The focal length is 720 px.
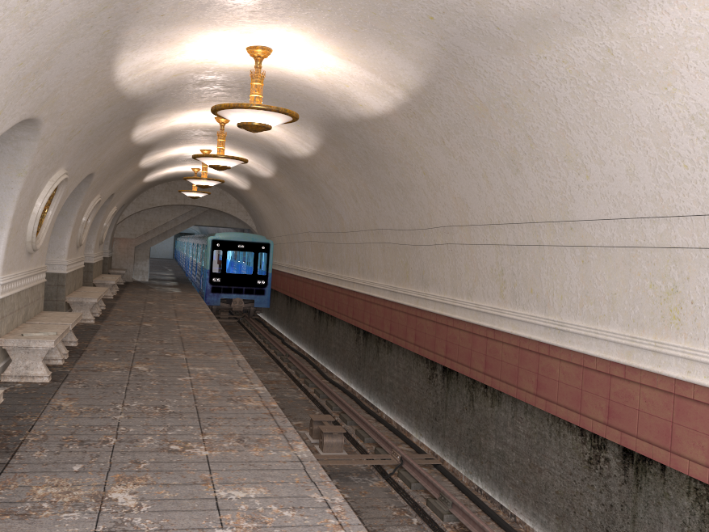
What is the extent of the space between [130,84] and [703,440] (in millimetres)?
6938

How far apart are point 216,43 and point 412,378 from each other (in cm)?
595

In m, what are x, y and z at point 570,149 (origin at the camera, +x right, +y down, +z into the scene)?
(1.85, -1.00, 6.19)

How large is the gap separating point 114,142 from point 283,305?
1166cm

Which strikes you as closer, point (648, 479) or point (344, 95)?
point (648, 479)

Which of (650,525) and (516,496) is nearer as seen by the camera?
(650,525)

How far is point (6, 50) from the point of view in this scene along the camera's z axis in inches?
190

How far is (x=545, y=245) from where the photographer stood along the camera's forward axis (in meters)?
7.20

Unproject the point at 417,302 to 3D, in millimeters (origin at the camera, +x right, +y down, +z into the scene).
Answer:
(952, 552, 10835)

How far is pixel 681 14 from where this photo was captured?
14.0ft

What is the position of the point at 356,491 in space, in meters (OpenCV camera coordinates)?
(0.02, 2.74, 8.78)

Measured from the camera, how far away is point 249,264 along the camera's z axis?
76.5 feet

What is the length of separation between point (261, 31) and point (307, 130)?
14.7 feet

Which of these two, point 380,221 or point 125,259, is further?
point 125,259

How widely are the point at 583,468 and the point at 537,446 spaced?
829 millimetres

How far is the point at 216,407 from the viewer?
7675 millimetres

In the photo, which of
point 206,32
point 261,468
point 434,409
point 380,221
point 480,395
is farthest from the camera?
point 380,221

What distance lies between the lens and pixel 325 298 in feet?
55.1

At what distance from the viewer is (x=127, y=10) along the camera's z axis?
578 centimetres

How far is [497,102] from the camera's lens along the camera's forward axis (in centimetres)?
669

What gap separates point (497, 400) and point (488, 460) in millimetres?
752

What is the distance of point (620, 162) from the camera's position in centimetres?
567

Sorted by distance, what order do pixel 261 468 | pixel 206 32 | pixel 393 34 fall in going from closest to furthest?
pixel 261 468
pixel 393 34
pixel 206 32
